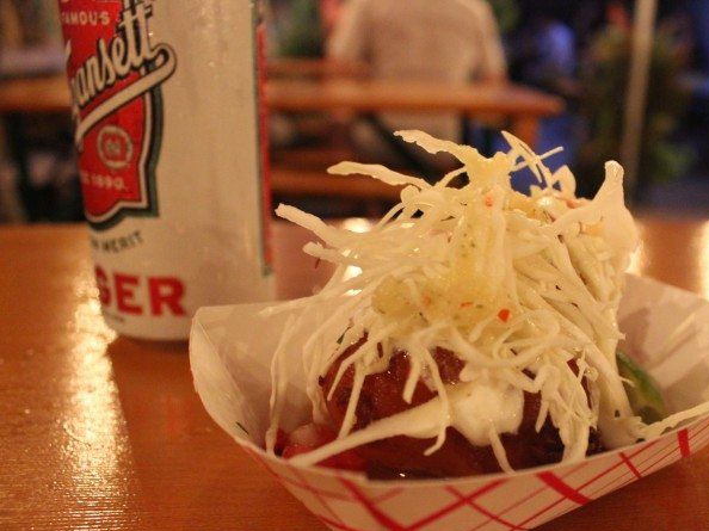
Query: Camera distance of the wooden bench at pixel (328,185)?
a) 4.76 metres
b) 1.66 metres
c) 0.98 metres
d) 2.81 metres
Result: d
